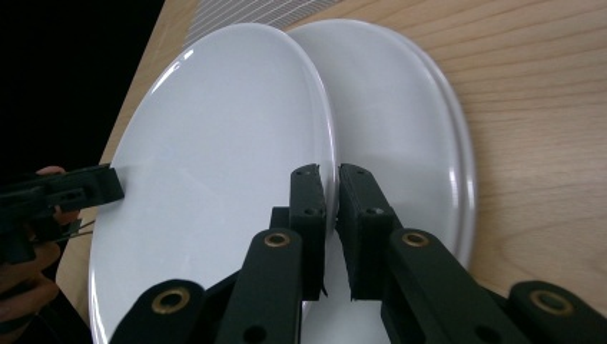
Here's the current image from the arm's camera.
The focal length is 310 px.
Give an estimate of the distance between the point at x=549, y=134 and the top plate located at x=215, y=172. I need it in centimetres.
Approx. 16.4 cm
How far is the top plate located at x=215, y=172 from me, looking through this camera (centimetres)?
Approx. 19.4 cm
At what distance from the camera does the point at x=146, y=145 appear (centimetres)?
Approx. 22.9 cm
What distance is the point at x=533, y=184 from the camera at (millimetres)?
Approx. 97 mm
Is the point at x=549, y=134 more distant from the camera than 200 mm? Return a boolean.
False
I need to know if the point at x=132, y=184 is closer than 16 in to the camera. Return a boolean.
True
